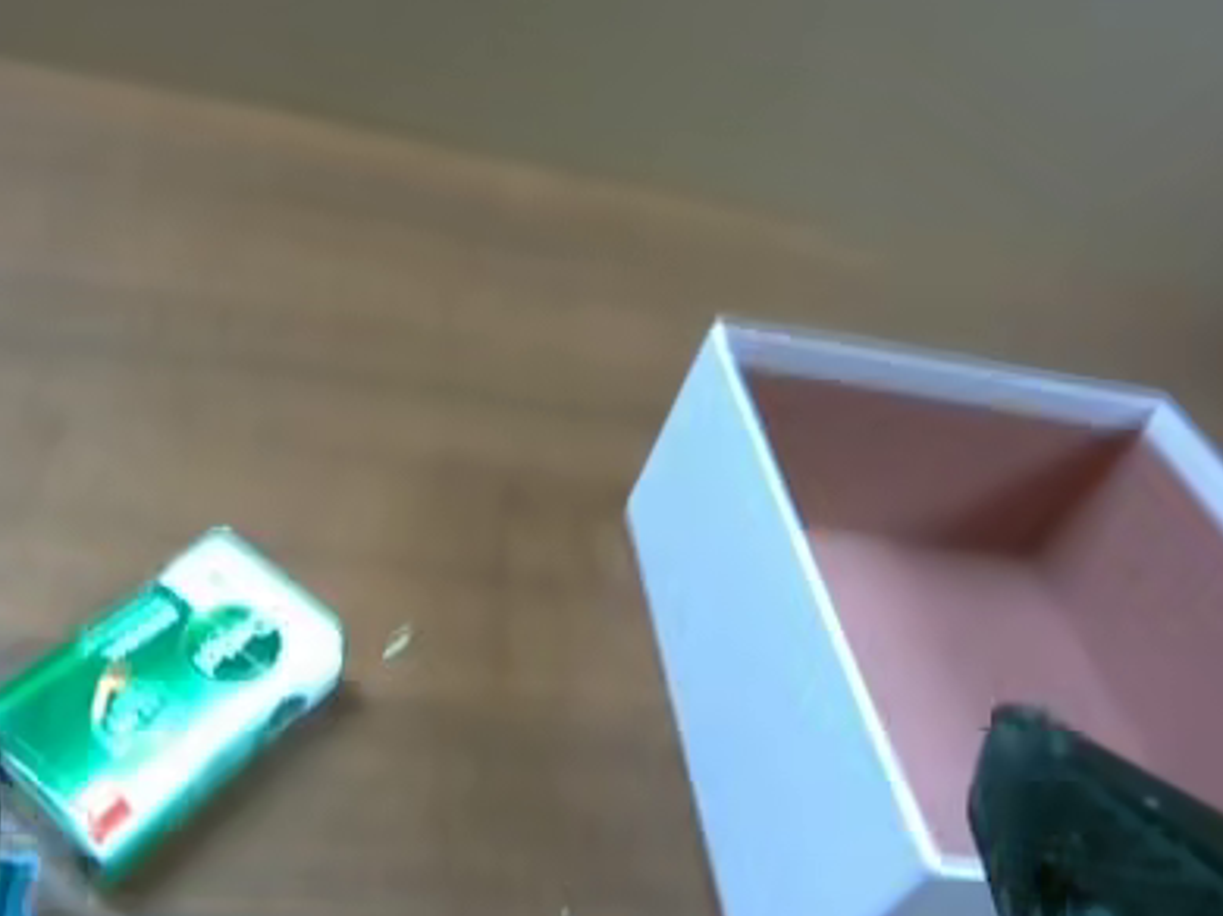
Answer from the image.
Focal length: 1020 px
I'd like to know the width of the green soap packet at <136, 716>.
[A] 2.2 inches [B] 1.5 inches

A

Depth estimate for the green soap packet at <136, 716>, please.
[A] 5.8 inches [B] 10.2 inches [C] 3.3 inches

B

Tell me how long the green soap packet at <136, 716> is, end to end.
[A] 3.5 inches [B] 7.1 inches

A

